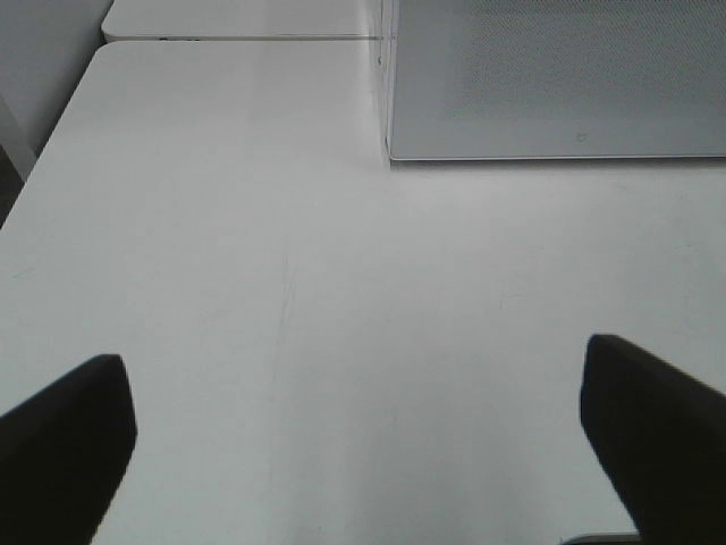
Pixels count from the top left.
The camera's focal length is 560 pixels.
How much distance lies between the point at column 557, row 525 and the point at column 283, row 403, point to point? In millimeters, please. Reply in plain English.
The distance of the point at column 557, row 525 from the point at column 283, row 403 is about 190mm.

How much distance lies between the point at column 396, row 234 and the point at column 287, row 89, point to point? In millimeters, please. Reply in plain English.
The distance of the point at column 396, row 234 from the point at column 287, row 89 is about 250mm.

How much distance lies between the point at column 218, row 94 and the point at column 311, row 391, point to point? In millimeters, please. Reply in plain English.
The distance of the point at column 218, row 94 from the point at column 311, row 391 is about 383mm.

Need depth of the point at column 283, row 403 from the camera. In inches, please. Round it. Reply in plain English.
From the viewpoint of this photo, the point at column 283, row 403 is 15in away.

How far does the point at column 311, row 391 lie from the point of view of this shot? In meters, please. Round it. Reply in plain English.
The point at column 311, row 391 is at a depth of 0.40m.

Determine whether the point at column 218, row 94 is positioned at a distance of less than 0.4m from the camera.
no

